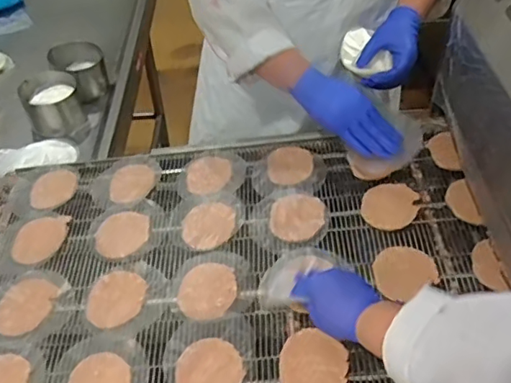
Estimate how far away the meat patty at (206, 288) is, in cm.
74.3
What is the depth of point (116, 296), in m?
0.754
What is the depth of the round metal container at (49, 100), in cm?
137.3
